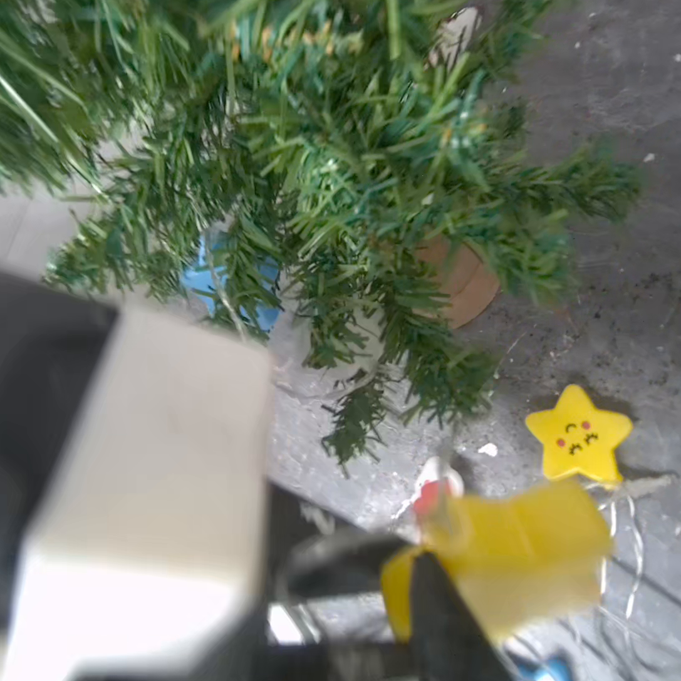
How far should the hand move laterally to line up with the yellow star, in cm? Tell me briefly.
Looks like 14.7 cm to the right.
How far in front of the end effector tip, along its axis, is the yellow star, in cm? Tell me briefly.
About 15.2 cm along the axis.
